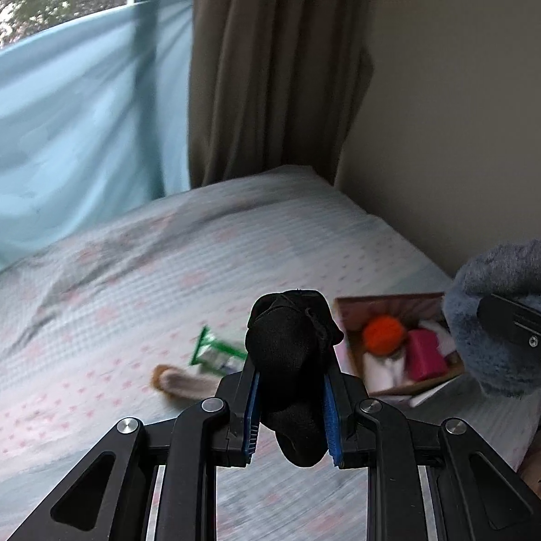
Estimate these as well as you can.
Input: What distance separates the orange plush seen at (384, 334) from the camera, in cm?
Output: around 49 cm
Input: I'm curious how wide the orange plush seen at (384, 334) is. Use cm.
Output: around 8 cm
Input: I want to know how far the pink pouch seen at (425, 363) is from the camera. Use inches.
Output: around 18 in
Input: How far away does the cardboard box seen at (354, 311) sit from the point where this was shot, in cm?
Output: around 50 cm
